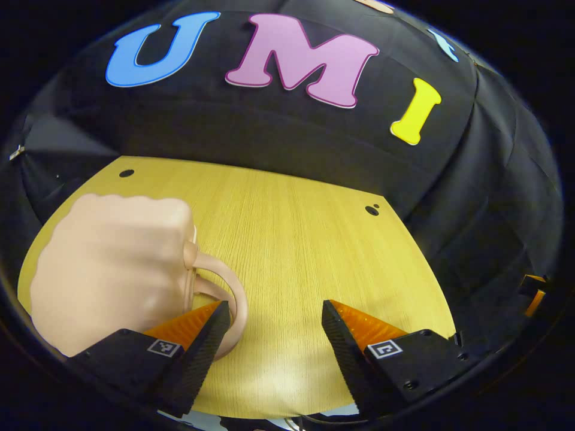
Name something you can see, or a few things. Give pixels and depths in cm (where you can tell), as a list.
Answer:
- small peach-pink suitcase [116, 269]
- wooden table [314, 252]: 42.8 cm

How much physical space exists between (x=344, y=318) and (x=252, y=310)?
0.225 meters

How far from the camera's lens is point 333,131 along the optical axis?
1.723 ft

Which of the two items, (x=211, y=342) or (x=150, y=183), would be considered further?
(x=150, y=183)

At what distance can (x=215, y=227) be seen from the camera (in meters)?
0.414

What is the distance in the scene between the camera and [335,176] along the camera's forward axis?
2.222ft

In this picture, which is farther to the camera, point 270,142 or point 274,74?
point 270,142

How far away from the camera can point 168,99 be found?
359 mm

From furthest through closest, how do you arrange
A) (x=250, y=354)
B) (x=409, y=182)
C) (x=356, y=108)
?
(x=409, y=182)
(x=356, y=108)
(x=250, y=354)

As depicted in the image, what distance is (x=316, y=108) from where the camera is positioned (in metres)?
0.458

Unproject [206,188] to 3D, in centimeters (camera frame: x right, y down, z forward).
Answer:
(-22.9, -8.9, 51.7)

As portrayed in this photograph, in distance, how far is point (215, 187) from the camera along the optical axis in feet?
1.738

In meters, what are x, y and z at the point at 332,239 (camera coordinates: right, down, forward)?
(0.112, 0.067, 0.477)

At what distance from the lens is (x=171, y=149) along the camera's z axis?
0.524 metres

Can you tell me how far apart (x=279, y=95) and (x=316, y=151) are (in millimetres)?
236

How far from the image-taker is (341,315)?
113 millimetres

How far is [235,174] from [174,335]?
58.8 cm

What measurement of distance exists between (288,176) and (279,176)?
3.5cm
